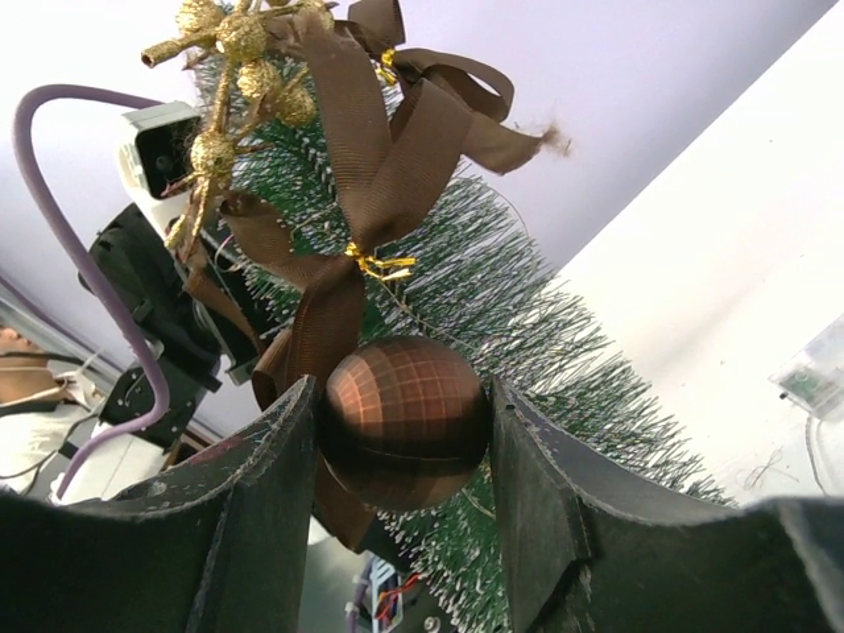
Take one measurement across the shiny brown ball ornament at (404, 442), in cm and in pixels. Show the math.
Physical size ≈ 4.4 cm
Edge pixels: (404, 336), (404, 511)
Size in pixels = 511 - 336 = 175 px
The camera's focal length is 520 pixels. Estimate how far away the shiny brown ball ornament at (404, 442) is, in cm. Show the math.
Depth = focal length × physical size / size in pixels = 520 × 4.4 / 175 = 13.1 cm
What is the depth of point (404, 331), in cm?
20.1
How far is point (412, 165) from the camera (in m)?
0.138
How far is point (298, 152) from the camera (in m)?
0.178
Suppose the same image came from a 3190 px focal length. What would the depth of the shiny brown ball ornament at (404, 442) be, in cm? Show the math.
Depth = focal length × physical size / size in pixels = 3190 × 4.4 / 175 = 80.2 cm
